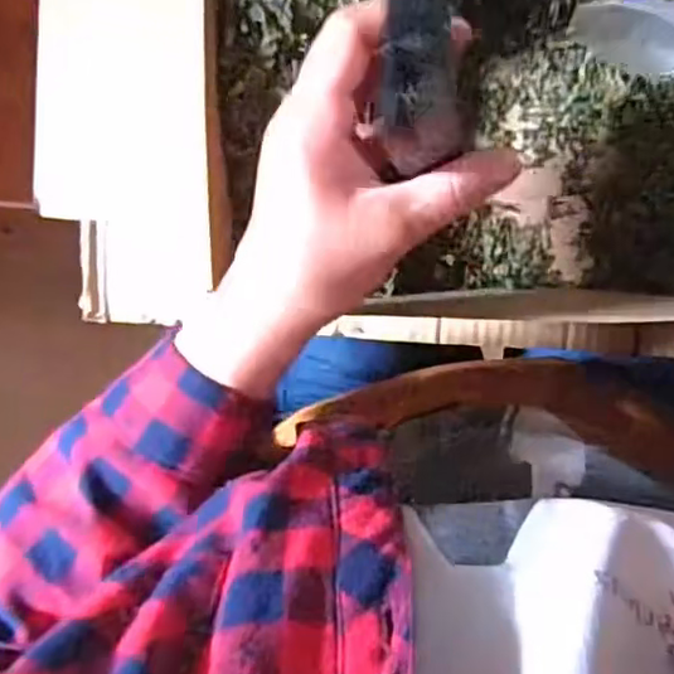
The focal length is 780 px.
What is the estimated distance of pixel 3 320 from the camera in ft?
4.53

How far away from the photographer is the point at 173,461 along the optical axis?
0.33 m

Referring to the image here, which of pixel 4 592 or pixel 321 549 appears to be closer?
pixel 321 549

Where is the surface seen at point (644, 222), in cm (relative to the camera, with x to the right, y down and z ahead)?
(17.2, -6.4, 41.8)

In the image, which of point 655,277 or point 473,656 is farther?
point 655,277

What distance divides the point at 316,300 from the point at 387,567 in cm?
11.1

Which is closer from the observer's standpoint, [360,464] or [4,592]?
[360,464]

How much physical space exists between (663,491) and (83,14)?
0.41 m

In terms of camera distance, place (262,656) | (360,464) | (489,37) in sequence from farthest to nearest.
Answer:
1. (489,37)
2. (360,464)
3. (262,656)

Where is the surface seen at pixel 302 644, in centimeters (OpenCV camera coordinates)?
(-0.8, 8.7, 22.8)

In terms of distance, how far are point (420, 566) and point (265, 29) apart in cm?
25.8

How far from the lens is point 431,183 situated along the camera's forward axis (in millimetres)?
301

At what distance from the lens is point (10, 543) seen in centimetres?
34.6

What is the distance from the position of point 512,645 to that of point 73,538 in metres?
0.19

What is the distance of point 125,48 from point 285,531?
1.142ft

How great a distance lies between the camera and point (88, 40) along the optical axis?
473 millimetres

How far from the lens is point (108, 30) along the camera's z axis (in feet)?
1.57

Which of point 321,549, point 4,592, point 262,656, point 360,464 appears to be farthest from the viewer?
point 4,592

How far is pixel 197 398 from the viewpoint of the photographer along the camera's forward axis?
12.89 inches

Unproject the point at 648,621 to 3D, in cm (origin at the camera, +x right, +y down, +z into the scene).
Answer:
(9.5, 8.5, 23.1)

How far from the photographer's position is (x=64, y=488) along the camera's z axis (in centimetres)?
34.6

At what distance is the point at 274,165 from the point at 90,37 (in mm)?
225

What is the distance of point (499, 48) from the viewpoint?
41.9 cm
